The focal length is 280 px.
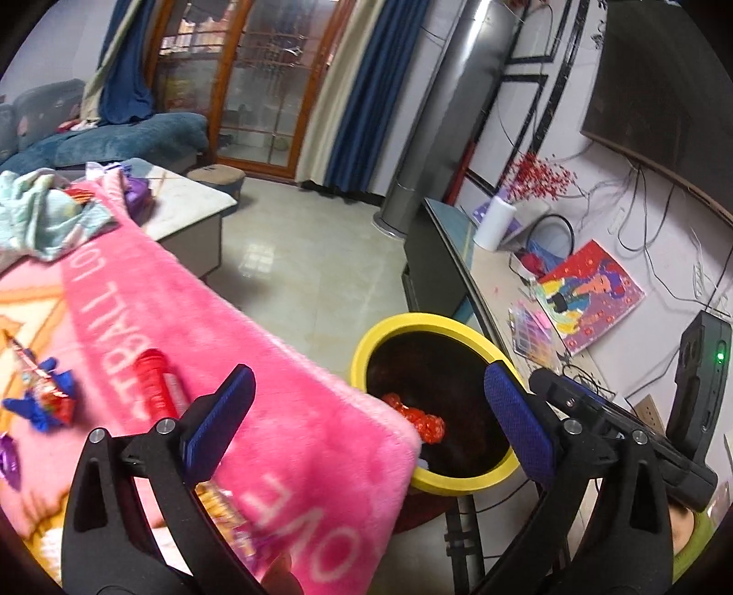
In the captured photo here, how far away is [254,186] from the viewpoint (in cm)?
184.3

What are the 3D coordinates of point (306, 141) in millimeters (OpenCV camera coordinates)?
(-411, -1032, 1715)

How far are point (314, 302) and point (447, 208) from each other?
2.385ft

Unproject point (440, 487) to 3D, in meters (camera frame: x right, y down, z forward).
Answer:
(0.073, 0.194, 0.223)

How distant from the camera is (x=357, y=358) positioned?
32.4 cm

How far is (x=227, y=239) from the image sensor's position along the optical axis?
1.277 meters

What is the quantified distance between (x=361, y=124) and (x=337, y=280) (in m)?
1.089

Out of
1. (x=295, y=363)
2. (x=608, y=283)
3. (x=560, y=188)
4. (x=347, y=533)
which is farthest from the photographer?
(x=560, y=188)

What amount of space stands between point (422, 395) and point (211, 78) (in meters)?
2.562

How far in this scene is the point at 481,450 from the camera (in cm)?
36.5

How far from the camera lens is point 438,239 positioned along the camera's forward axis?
39.87 inches

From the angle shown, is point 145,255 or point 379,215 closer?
point 145,255

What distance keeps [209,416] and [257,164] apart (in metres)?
2.396

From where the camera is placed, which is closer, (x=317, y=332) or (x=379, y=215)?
(x=317, y=332)

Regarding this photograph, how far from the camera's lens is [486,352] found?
413 mm

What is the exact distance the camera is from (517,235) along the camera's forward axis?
1.041 metres

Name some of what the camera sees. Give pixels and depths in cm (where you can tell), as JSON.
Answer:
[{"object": "red tube", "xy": [153, 385], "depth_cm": 15.0}, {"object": "red wrapper", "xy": [423, 423], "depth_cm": 44.7}, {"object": "blue sofa", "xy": [115, 142]}, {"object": "pink blanket", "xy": [284, 412], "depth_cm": 20.2}, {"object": "yellow packet", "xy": [220, 503], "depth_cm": 12.1}, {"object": "purple wrapper", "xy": [9, 462]}]

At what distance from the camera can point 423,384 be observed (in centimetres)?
49.3
